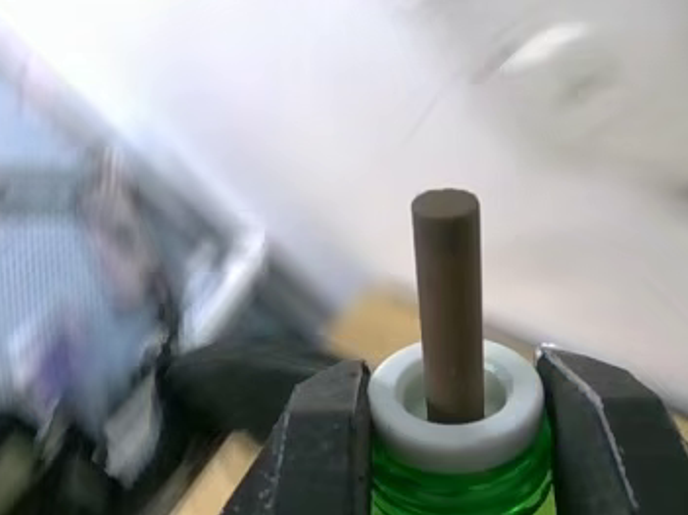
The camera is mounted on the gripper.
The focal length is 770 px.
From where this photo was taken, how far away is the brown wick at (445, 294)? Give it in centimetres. Approx. 8.0cm
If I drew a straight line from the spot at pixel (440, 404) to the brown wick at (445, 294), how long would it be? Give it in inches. Approx. 0.6in
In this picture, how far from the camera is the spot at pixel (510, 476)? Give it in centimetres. Approx. 8.4cm
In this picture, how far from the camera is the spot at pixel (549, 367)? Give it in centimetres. Approx. 9.5cm
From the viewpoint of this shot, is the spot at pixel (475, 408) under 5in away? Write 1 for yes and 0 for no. 1
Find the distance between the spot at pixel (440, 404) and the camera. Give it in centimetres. Approx. 8.9cm
